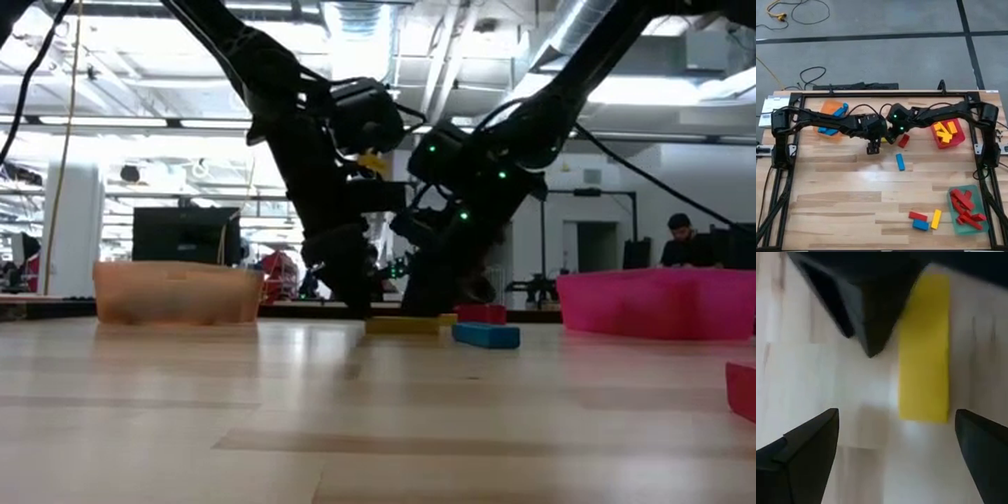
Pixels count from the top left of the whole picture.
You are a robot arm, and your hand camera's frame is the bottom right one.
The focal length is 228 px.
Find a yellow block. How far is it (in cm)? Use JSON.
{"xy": [924, 350], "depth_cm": 12.4}
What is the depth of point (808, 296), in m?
0.15
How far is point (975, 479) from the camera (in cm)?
8.9
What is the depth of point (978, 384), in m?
0.12
